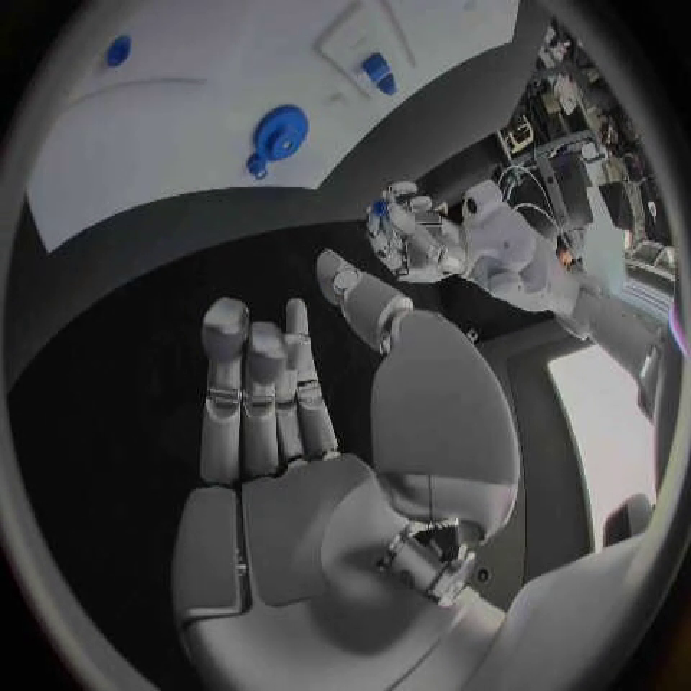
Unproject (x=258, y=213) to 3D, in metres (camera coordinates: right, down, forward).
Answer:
(-0.148, -0.187, 0.299)

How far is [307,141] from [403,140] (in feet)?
0.780

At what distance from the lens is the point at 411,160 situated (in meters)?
0.413

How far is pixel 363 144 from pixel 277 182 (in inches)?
6.41

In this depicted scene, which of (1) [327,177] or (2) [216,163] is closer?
(2) [216,163]

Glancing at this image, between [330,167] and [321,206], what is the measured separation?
0.160m

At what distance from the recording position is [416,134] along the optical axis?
0.963 ft

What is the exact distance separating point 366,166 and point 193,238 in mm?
356

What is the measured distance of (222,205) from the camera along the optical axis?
216 millimetres

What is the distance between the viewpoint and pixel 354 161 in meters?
0.316

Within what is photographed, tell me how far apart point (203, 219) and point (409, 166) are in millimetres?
526

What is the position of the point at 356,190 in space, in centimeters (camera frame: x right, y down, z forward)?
(4.0, -32.9, 45.7)

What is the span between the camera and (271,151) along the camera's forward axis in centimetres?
15.8

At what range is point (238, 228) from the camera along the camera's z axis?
29.6cm

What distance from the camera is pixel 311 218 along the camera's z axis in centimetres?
46.6

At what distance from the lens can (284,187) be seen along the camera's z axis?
27.8 cm

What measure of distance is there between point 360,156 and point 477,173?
1393 millimetres

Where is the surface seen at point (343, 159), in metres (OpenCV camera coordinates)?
(0.004, -0.267, 0.290)

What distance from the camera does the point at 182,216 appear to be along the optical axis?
0.174 m
